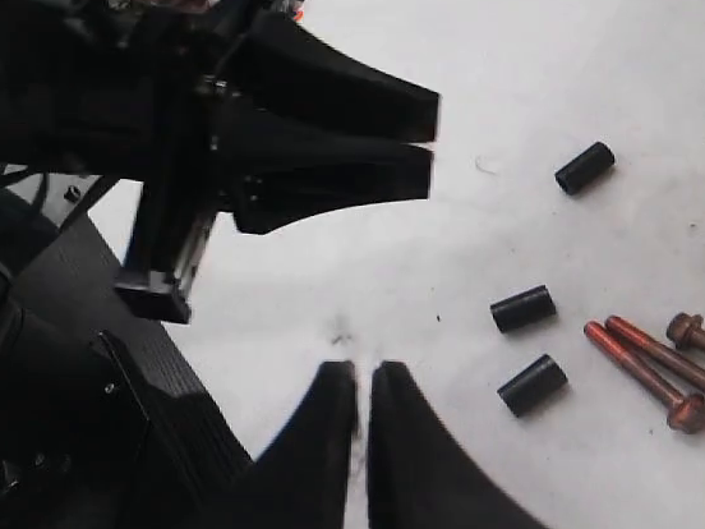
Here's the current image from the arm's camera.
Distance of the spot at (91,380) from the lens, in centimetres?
It's about 48.6 centimeters away.
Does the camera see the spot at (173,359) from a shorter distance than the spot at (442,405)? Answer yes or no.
No
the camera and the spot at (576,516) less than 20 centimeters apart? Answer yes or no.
No
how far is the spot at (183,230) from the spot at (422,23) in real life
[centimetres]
I'd say 46.2 centimeters.
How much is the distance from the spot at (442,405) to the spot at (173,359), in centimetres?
It's about 24.0 centimeters.
